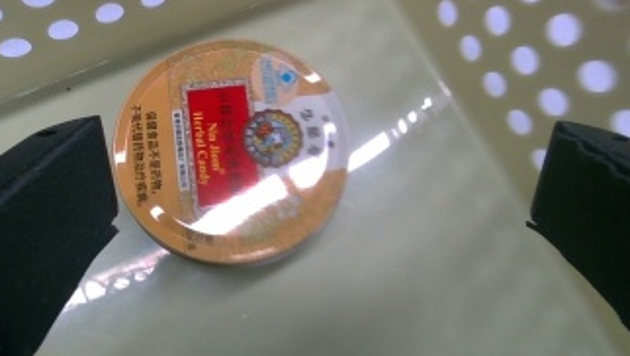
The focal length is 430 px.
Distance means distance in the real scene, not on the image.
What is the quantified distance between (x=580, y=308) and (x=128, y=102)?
165 millimetres

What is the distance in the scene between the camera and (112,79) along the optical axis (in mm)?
147

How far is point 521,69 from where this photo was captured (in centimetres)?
13.3

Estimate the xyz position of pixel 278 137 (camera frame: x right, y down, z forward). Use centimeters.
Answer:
(-1.1, -1.2, 12.7)

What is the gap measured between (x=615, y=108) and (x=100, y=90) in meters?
0.158

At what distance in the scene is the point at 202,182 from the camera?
0.396 ft

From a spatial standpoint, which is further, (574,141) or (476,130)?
(476,130)

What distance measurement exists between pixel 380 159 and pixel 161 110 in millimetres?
77

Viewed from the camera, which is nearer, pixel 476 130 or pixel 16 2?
pixel 16 2

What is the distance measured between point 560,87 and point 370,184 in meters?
0.064

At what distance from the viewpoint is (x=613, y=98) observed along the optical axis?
0.112 meters

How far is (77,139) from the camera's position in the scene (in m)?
0.071

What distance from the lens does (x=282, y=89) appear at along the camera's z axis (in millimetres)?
130

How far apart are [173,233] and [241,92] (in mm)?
46

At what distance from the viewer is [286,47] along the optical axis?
160 millimetres

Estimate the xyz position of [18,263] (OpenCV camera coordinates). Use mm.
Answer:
(-43, 12, 59)

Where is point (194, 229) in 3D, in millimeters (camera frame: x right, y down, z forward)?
(-34, 14, 117)

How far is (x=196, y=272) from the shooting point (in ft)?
0.447

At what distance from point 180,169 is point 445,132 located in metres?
0.097

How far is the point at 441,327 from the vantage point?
14.3 centimetres

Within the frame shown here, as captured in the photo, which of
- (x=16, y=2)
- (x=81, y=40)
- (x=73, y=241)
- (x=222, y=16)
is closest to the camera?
(x=73, y=241)

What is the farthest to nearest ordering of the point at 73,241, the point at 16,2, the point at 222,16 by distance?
1. the point at 222,16
2. the point at 16,2
3. the point at 73,241

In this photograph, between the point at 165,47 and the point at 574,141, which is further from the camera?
the point at 165,47
